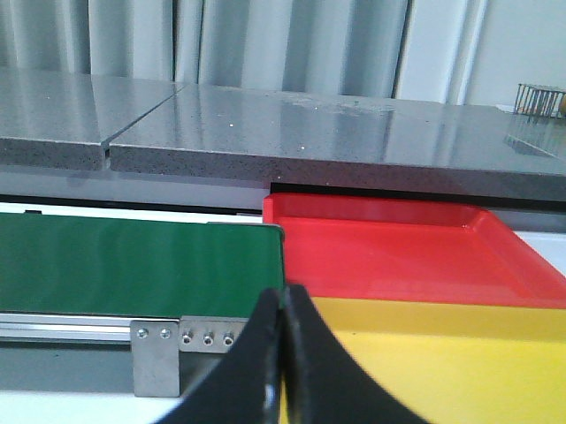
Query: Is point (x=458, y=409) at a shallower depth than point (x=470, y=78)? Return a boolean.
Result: true
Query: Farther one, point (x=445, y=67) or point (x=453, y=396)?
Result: point (x=445, y=67)
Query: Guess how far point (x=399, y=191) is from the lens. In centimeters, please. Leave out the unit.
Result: 62.2
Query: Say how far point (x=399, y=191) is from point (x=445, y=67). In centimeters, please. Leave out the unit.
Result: 69.1
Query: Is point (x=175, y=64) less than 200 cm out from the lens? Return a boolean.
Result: true
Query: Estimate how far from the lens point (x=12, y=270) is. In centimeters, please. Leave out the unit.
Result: 34.3
